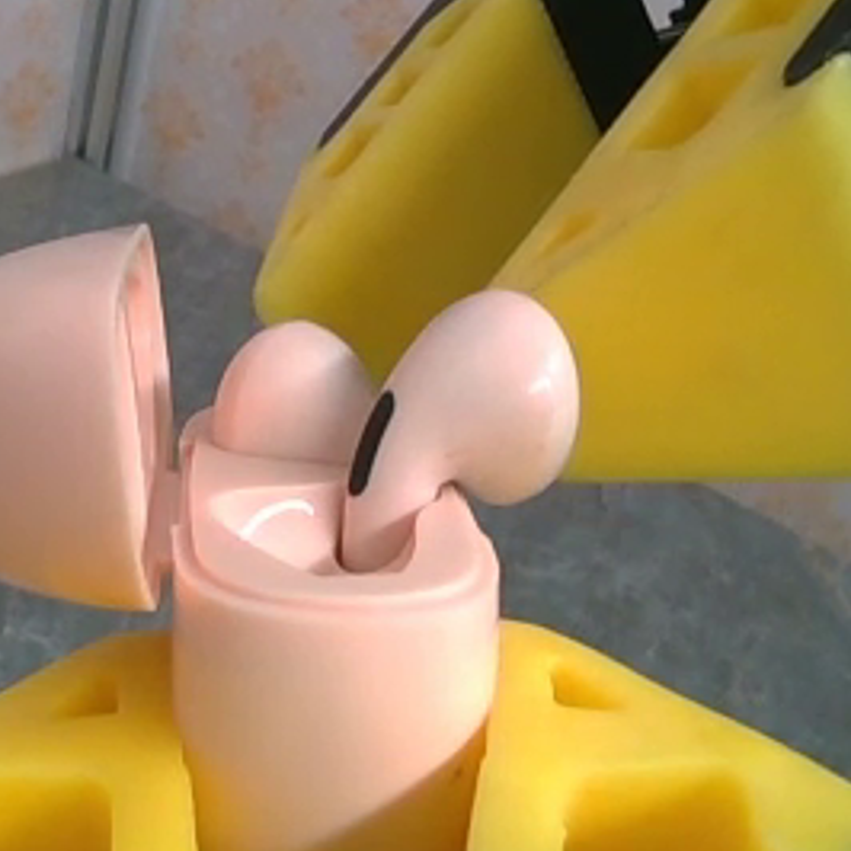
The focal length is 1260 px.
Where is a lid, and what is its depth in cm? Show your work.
Position in the image: (30, 369)
Edge pixels: (31, 247), (31, 590)
Span in the image = 590 − 247 = 343 px
Actual span ≈ 2.4 cm
Depth = focal length × actual span / span in the image = 1260 × 2.4 / 343 = 8.8 cm
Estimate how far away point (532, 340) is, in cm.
8.6
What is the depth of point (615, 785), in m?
0.071
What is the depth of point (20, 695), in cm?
8.0
